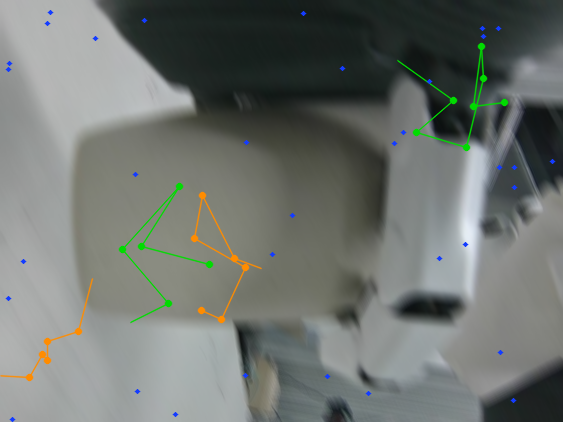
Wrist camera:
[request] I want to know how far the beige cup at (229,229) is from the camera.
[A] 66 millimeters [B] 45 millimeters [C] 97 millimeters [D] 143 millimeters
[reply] [C] 97 millimeters
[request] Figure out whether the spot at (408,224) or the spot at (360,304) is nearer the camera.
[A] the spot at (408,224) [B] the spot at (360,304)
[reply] [A] the spot at (408,224)
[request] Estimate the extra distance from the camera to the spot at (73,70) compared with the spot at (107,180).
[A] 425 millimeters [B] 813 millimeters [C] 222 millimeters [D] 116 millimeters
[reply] [C] 222 millimeters
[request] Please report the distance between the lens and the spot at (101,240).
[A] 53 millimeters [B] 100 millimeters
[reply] [B] 100 millimeters
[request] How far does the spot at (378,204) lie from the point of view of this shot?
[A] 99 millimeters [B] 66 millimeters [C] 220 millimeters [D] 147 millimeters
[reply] [A] 99 millimeters
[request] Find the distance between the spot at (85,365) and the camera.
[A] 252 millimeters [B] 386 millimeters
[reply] [B] 386 millimeters
